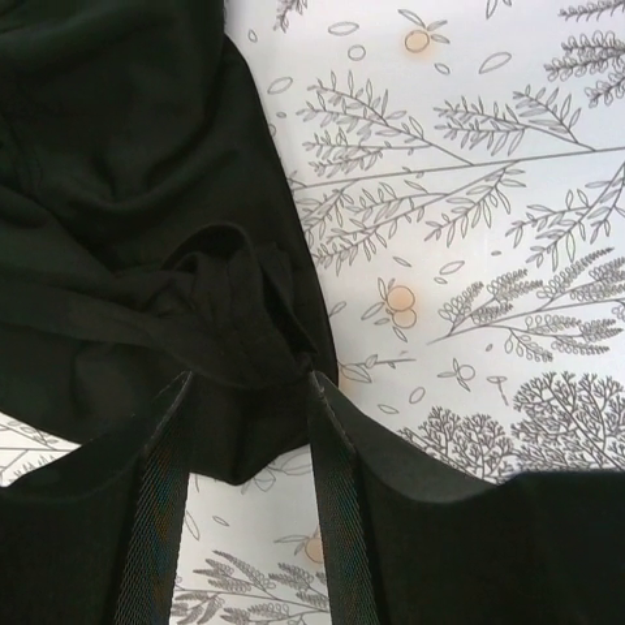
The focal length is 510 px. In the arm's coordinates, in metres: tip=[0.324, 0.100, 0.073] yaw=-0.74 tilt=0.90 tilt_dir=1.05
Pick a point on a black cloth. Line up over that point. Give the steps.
Black cloth: at (70, 231)
Where the gripper would land: (269, 375)
Offset right in the picture ≈ -0.092 m
Offset up in the picture ≈ 0.056 m
Picture right, in the arm's axes = (cos(yaw), sin(yaw)) = (cos(-0.74), sin(-0.74)) = (0.738, -0.674)
Picture up, in the arm's axes = (-sin(yaw), cos(yaw)) = (0.674, 0.738)
Move = offset right × picture right + offset up × picture up = -0.092 × (0.738, -0.674) + 0.056 × (0.674, 0.738) = (-0.030, 0.103) m
New position = tip + move = (0.324, 0.100) + (-0.030, 0.103) = (0.294, 0.203) m
Distance to move = √((-0.030)² + 0.103²) = 0.107 m
Lined up to begin with (within 0.02 m)? 0.107 ≥ 0.02, so no
